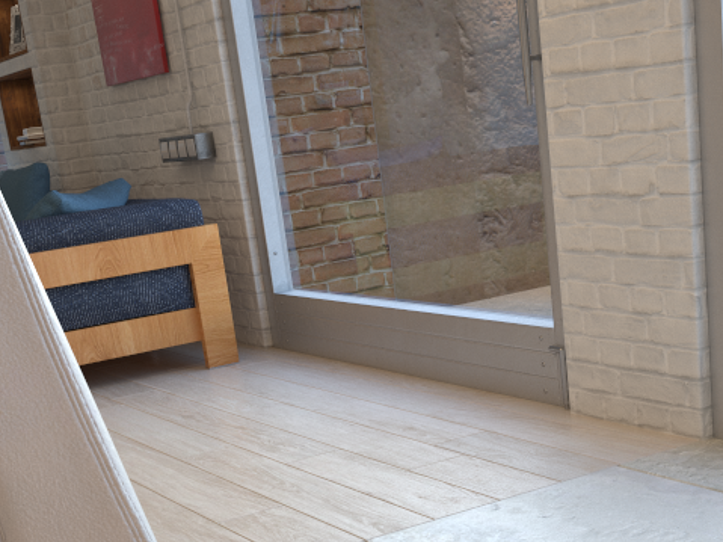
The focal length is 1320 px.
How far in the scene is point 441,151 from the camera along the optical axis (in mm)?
4251

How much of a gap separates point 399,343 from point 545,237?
0.88 meters

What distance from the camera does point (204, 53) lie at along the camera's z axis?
5.46 meters

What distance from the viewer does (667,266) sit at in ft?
10.7

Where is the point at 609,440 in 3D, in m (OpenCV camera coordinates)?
(0.63, 0.43, 3.34)

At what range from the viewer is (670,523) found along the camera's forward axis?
8.63ft

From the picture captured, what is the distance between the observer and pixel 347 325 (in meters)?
4.86

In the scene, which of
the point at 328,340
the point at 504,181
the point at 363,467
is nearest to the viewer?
the point at 363,467

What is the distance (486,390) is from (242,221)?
167cm

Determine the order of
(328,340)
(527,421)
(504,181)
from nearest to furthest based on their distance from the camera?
1. (527,421)
2. (504,181)
3. (328,340)

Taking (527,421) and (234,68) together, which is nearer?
(527,421)

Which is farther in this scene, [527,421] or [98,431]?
[527,421]

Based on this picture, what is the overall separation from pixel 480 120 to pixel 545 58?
0.50 m

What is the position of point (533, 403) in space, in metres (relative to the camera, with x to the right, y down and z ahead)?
(0.50, 0.38, 3.86)

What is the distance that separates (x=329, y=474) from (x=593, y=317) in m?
0.82

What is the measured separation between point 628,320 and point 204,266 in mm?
2140

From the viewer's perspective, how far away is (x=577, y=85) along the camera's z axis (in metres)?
3.47

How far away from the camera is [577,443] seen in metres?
3.35

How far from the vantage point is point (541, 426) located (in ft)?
11.7

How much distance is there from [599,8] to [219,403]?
6.08 ft

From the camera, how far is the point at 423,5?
422 cm

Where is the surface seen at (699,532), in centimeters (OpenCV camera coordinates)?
(67, 51, 255)

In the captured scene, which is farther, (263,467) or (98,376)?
(98,376)
